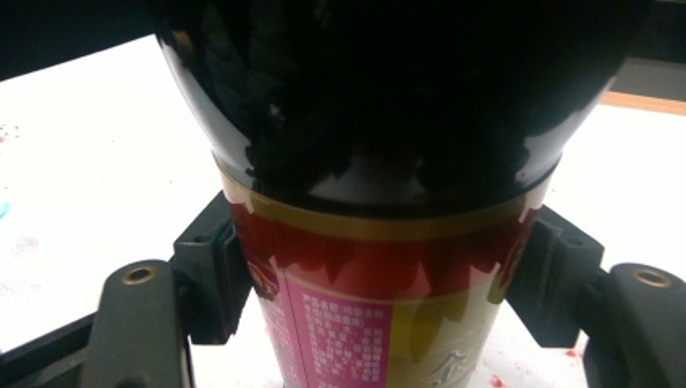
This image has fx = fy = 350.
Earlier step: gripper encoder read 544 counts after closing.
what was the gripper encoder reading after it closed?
544 counts

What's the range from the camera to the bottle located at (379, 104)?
1.6 in

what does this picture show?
A close-up of a dark bottle with a colorful label between the black fingers of a gripper, over a white surface.

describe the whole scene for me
A dark, glossy bottle with a red, yellow and pink label is held between two black gripper fingers. The surface behind it is bright white with a few small reddish marks, and the top corners of the view are dark.

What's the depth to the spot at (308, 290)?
2.4 in

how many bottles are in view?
There is one bottle.

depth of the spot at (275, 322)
2.9 in

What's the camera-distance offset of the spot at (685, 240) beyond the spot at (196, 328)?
5.5 in

